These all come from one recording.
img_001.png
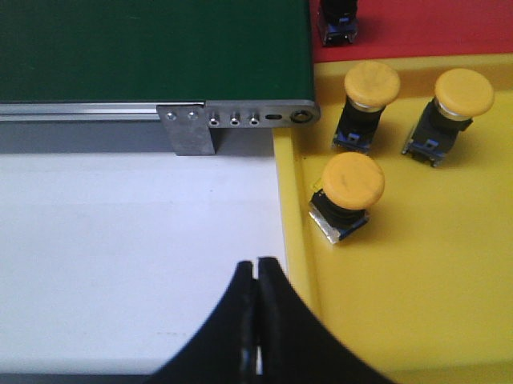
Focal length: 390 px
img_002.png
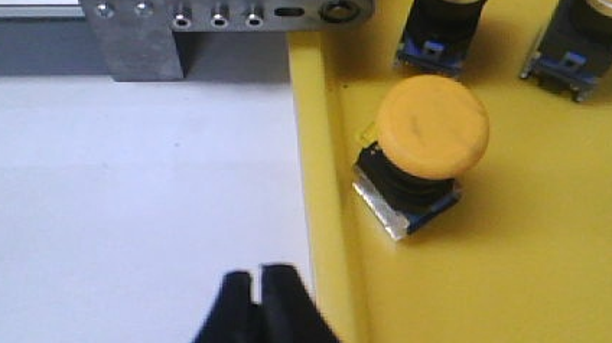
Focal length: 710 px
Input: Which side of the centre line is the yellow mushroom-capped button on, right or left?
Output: Right
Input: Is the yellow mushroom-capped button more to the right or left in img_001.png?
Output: Right
